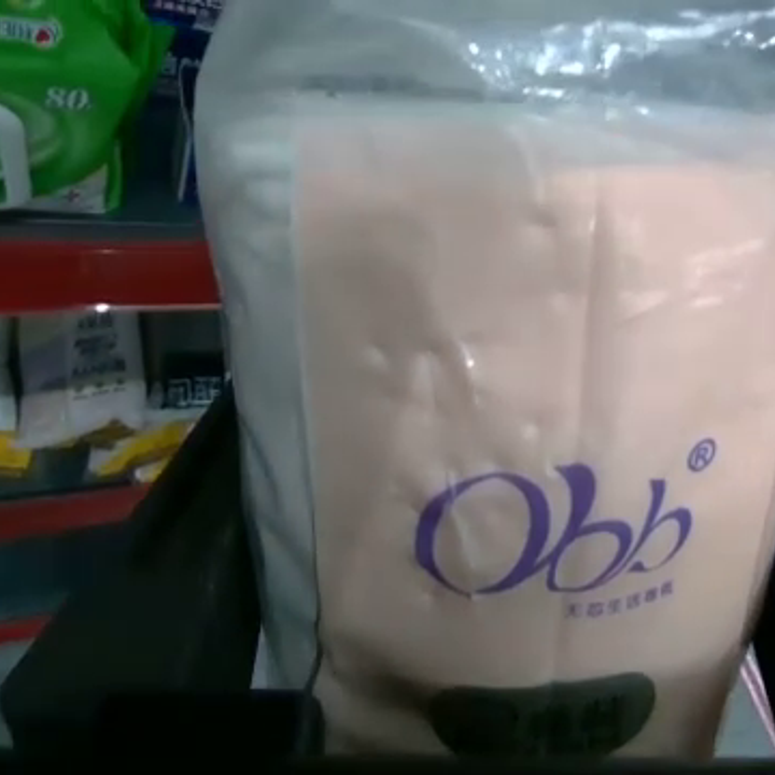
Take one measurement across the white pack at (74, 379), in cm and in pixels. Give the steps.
Actual span ≈ 11.5 cm
Edges: (22, 379), (143, 379)
Span in pixels = 143 - 22 = 121 px
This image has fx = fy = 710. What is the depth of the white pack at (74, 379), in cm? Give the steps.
Distance from the camera = focal length · actual span / span in pixels = 710 · 11.5 / 121 = 67.5 cm
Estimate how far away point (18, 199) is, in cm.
31.3
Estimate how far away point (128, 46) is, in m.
0.281
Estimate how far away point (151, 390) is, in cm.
65.6
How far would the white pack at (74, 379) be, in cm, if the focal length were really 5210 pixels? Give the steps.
Distance from the camera = focal length · actual span / span in pixels = 5210 · 11.5 / 121 = 495.2 cm
